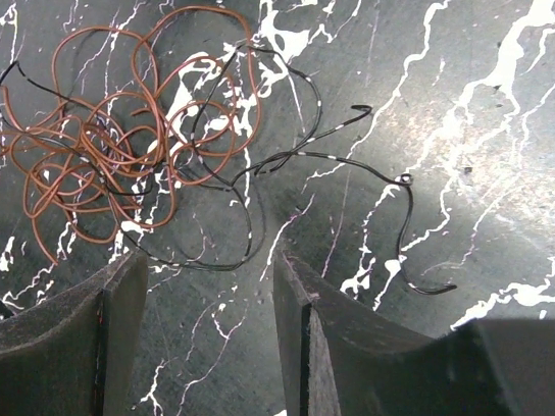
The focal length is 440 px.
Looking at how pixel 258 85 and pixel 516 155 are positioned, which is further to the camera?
pixel 258 85

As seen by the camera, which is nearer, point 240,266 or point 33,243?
point 240,266

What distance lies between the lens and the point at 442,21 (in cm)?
21.0

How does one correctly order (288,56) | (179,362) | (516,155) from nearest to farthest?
1. (516,155)
2. (288,56)
3. (179,362)

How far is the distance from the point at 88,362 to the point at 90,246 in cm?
20.2

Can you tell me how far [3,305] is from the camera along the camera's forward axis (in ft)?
0.958

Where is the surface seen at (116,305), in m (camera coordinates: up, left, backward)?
(-0.024, 0.039, -0.103)

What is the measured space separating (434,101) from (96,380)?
185mm

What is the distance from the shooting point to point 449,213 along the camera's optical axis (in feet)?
0.694

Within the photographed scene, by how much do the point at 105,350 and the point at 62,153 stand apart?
21.5 centimetres

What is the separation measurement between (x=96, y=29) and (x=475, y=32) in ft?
0.683

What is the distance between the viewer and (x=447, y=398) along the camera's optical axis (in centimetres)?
4.1

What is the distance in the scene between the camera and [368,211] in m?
0.221

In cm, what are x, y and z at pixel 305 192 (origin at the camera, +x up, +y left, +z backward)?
(0.8, -1.4, -22.9)

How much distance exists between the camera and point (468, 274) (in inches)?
8.27

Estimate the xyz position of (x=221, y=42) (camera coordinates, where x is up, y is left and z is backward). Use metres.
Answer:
(0.091, 0.031, -0.239)

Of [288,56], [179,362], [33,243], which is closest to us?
[288,56]

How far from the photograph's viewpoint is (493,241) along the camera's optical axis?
0.207m

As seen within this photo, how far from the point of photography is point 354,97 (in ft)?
0.726

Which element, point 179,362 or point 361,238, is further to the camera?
point 179,362

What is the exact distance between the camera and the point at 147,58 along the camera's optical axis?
0.252 meters

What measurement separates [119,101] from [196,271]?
0.112 m

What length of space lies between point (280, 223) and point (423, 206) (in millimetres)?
70
